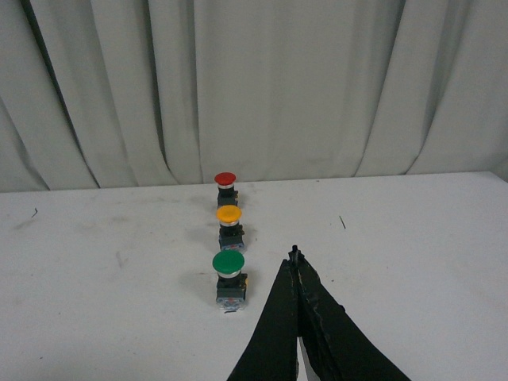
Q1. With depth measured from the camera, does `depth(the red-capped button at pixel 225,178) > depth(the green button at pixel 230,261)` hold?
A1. Yes.

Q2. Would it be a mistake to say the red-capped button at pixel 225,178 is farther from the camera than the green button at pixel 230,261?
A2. No.

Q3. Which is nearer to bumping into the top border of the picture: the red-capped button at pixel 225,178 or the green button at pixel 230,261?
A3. The red-capped button.

